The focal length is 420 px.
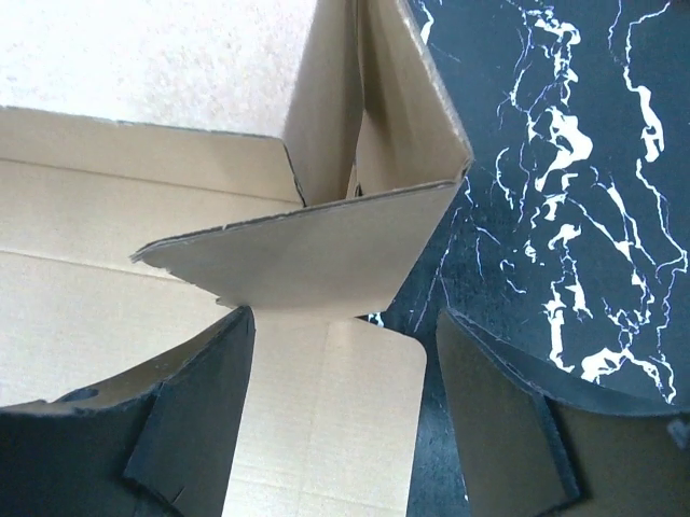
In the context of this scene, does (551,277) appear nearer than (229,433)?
No

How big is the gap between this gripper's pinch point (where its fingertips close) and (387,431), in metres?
0.114

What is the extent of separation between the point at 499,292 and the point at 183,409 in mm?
203

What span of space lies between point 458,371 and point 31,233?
27.3 centimetres

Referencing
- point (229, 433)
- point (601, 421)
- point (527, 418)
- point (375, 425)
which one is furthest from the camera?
point (375, 425)

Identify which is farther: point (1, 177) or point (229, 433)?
point (1, 177)

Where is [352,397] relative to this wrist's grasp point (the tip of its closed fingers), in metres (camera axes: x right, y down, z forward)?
(0.003, 0.056, 0.088)

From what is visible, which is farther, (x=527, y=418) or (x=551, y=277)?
(x=551, y=277)

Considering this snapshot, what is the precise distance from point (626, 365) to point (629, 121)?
154 mm

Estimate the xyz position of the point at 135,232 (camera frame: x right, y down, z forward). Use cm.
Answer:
(-13.2, -1.9, 25.8)

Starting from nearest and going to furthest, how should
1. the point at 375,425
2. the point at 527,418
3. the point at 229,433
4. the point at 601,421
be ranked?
the point at 601,421, the point at 527,418, the point at 229,433, the point at 375,425

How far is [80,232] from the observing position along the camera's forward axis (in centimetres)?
25.9

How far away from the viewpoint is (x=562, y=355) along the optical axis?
240 mm

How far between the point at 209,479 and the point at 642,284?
256 millimetres

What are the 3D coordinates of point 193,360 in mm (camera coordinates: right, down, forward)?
(-36, 22, 96)

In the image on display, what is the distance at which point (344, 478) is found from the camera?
0.229 m

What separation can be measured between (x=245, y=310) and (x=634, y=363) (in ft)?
0.734

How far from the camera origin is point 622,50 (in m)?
0.277

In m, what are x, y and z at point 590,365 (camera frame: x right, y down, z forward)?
(0.137, 0.059, 0.239)

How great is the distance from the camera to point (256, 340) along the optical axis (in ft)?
0.801

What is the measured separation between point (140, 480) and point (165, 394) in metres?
0.015

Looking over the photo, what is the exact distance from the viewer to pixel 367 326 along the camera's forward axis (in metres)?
0.245

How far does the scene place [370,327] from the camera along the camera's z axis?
0.802ft

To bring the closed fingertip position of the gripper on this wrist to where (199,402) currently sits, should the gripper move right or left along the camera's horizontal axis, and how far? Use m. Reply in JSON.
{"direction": "left", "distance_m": 0.032}

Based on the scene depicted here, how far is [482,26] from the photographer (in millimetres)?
283

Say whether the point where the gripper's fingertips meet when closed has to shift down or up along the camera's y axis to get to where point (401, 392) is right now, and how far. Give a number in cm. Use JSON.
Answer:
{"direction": "down", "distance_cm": 5.3}

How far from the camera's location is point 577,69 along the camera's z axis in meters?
0.275
